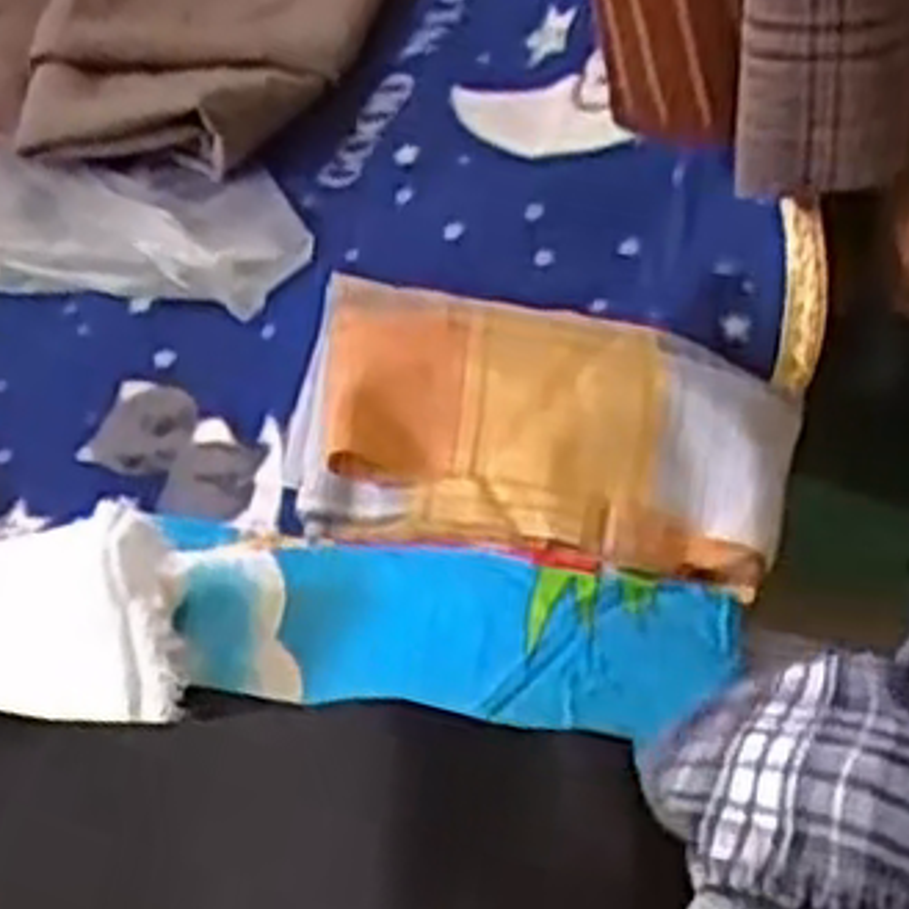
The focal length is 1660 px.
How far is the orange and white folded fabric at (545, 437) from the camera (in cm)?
62.1
